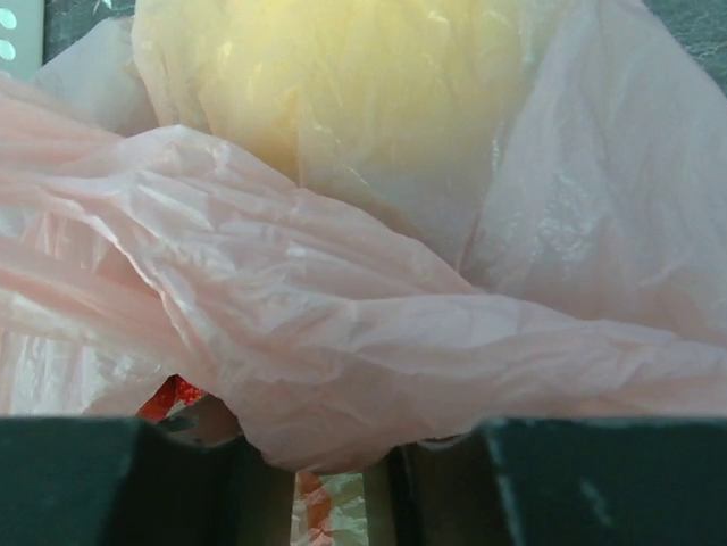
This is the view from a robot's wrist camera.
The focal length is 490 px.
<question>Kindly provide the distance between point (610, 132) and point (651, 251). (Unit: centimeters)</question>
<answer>Around 3.7 cm.</answer>
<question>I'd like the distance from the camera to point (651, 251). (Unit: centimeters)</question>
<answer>Around 13.9 cm.</answer>
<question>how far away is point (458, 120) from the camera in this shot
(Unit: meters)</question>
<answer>Around 0.163 m.</answer>
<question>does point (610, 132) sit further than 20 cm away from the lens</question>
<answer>No.</answer>
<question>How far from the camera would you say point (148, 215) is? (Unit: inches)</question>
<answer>Around 4.5 in.</answer>
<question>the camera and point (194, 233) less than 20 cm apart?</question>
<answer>Yes.</answer>
